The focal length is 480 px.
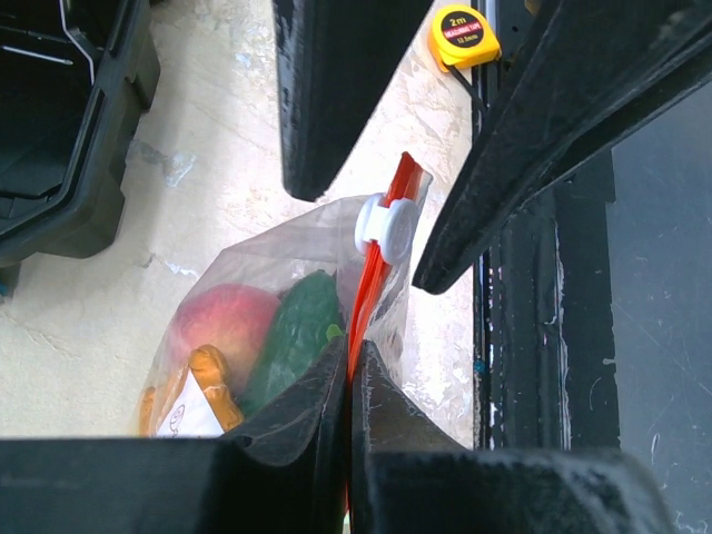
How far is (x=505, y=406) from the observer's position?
37.4 cm

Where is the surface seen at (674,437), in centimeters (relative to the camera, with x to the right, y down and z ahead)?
(26.7, 14.3, 38.5)

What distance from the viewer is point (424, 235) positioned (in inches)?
15.82

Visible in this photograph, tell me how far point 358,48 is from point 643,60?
0.048 m

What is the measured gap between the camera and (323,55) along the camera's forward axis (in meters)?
0.085

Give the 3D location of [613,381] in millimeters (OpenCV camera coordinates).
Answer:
(215, 95, 388)

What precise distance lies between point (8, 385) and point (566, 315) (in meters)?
0.418

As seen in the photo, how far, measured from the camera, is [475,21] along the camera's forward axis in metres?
0.433

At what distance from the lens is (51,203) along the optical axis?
25.6 centimetres

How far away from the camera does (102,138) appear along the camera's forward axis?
10.82 inches

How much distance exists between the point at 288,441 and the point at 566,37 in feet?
0.234

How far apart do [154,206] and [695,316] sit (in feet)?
1.543

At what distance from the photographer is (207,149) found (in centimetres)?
38.9

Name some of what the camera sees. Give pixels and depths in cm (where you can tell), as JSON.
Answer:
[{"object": "yellow tape measure", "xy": [463, 37], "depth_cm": 42.9}, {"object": "green cucumber", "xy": [296, 327]}, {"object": "orange-red zipper", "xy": [377, 279]}, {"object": "white slider", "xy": [387, 223]}]

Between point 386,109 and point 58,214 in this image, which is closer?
point 58,214

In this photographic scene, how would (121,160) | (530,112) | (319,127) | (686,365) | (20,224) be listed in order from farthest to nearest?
(686,365), (121,160), (20,224), (319,127), (530,112)

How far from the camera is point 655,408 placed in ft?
1.273

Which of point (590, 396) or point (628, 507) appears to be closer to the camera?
point (628, 507)
